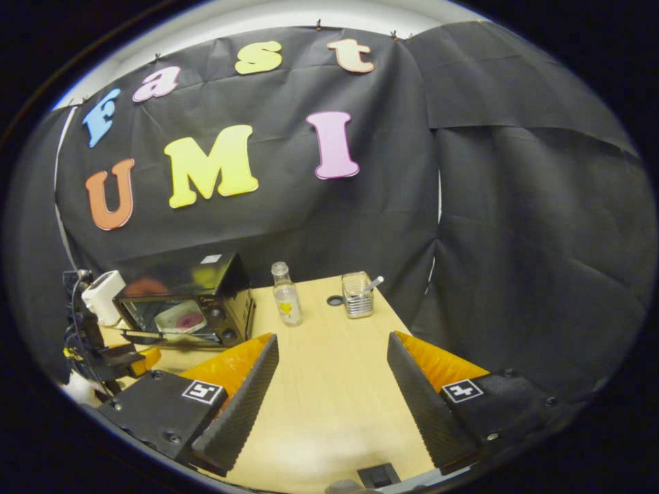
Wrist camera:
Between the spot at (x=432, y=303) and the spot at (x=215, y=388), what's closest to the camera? the spot at (x=215, y=388)
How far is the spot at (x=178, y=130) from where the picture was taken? 570 mm
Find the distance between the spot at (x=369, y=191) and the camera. 820 mm
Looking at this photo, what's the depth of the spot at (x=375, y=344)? 443 mm
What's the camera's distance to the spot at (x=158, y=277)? 439 mm
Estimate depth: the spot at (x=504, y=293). 615 mm
